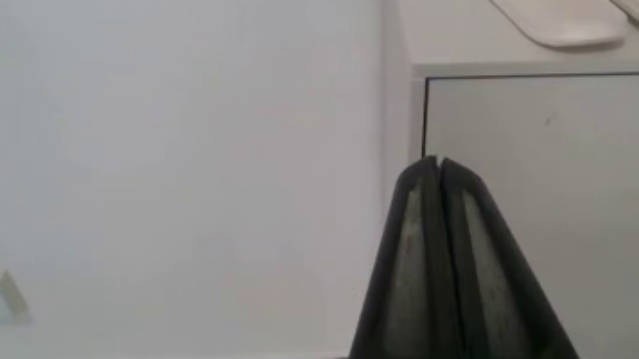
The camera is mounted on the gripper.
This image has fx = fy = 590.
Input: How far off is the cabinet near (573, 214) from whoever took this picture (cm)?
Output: Its depth is about 37.2 cm.
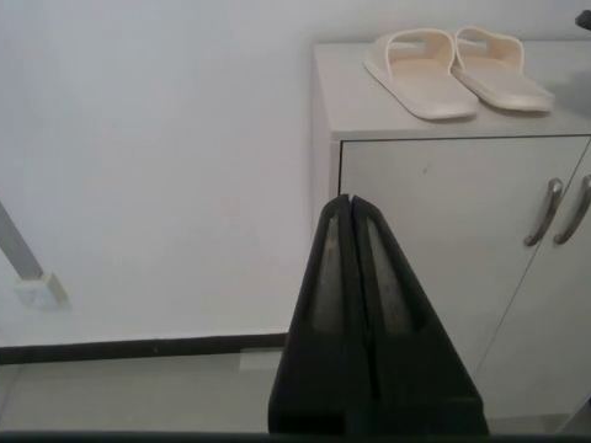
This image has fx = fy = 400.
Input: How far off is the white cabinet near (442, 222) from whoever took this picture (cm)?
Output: Its depth is about 37.3 cm.
